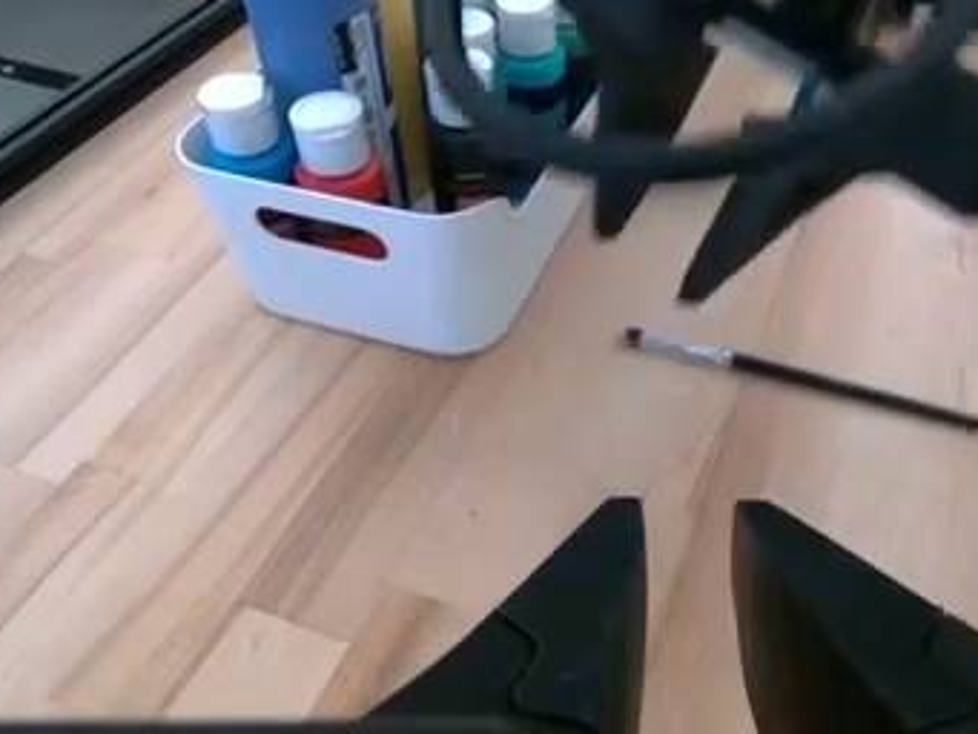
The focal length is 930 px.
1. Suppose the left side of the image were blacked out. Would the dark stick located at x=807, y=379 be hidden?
No.
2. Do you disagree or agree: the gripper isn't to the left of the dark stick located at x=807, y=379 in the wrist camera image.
Disagree.
